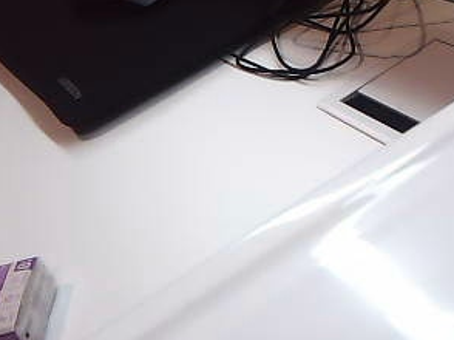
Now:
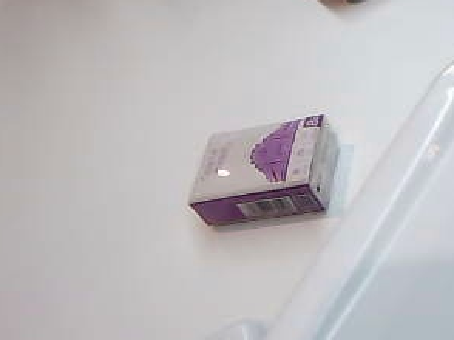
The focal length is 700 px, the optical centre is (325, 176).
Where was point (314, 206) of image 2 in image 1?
out of view
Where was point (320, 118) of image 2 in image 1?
[33, 260]
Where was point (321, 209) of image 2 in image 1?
out of view
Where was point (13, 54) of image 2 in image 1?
out of view
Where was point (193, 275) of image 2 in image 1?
out of view
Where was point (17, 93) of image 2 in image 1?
out of view
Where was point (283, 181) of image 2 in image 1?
out of view
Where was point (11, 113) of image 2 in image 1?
out of view
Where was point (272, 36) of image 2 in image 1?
out of view
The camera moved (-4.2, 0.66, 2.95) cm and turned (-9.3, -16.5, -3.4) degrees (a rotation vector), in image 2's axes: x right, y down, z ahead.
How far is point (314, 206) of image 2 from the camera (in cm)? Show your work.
In image 1: out of view, so can't triangulate
Depth: about 37.9 cm
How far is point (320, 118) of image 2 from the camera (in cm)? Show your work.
In image 1: (33, 260)
Lens distortion: small
Corrected for the turn = (33, 260) rotated by (9.3, 16.5, 3.4) degrees = (250, 133)
Shift in x = 250 - 320 = -70 px
Pixels from centre = 250 - 325 = -75 px
Depth = (focal length * move right - pixels from centre * move ahead) / shift = (700 * (-4.2) - (-75) * 2.95) / (-70) = (-2940 - (-221.25)) / (-70) = -2718.75 / (-70) = 38.8 cm
